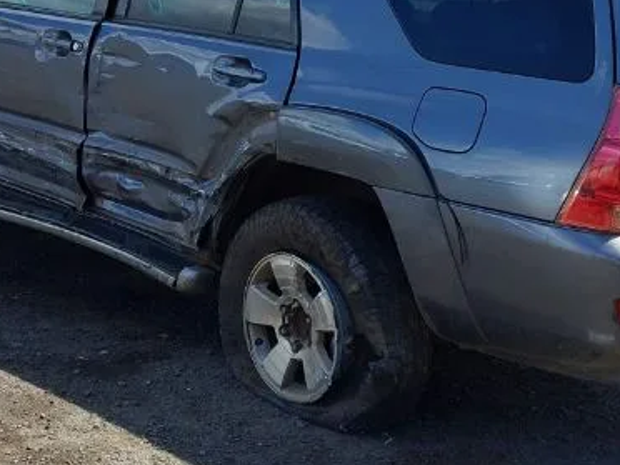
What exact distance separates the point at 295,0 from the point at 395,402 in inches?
55.5

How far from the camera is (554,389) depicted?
4.58m

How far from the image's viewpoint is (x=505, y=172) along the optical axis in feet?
10.9

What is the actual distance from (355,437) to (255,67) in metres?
1.32

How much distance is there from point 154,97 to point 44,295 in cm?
133

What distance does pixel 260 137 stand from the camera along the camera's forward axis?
3886mm

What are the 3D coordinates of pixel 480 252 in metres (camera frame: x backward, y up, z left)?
(-3.40, -0.06, -0.51)

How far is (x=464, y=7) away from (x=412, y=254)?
0.79 metres

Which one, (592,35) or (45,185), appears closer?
(592,35)

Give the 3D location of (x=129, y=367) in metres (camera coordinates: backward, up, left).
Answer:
(-4.41, -0.52, 0.70)

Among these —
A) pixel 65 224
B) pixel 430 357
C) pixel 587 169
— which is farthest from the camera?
pixel 65 224

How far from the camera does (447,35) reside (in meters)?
3.53

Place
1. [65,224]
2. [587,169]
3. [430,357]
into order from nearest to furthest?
[587,169] → [430,357] → [65,224]

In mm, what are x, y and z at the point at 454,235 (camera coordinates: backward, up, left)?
(-3442, -8, -435)

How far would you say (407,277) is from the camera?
364cm

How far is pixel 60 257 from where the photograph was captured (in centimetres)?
564

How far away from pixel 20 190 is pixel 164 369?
113cm

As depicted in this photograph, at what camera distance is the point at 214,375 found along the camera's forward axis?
4.37 meters

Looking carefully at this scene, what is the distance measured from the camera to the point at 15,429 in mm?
3795

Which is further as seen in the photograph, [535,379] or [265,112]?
[535,379]

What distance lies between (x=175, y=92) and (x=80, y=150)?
2.01 ft

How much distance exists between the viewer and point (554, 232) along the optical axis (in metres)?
3.26

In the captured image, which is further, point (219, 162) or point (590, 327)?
point (219, 162)
